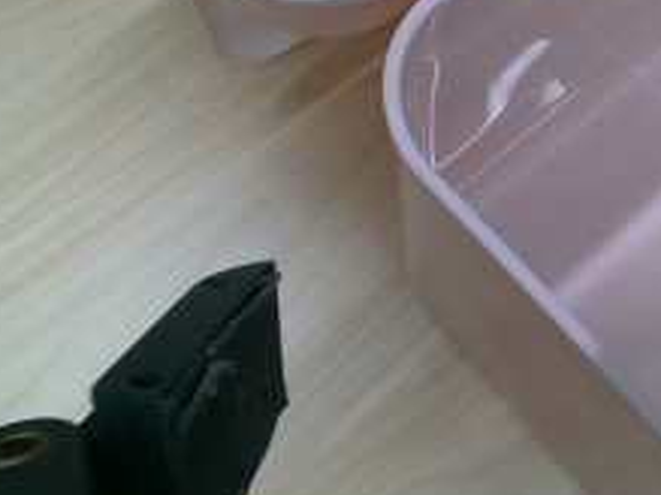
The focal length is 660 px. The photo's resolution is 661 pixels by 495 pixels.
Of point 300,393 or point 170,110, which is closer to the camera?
point 300,393

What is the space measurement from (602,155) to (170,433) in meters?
0.209

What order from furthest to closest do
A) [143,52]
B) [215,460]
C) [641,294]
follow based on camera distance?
[143,52], [641,294], [215,460]

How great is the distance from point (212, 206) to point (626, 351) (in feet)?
0.513

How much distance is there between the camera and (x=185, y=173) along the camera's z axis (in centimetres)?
25.3

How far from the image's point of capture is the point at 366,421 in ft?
0.723

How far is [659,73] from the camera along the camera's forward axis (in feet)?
0.788

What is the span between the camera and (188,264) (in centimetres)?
24.3

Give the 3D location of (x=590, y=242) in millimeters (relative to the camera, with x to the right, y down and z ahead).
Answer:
(94, -2, 226)

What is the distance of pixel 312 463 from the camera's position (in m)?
0.219

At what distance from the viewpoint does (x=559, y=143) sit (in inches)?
9.31

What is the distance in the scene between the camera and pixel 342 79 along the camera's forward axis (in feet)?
0.841

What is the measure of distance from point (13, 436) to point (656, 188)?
0.222 m

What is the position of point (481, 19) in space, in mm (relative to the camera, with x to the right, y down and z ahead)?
(32, -48, 136)

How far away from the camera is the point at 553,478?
0.207m

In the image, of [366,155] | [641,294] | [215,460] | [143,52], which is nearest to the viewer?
[215,460]

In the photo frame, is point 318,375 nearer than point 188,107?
Yes

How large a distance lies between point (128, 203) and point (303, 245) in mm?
65

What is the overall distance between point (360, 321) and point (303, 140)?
2.83 inches

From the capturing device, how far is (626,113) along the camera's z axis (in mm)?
237

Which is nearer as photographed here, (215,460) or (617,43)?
(215,460)

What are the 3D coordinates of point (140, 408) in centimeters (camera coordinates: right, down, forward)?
(-1.9, 1.6, 7.0)
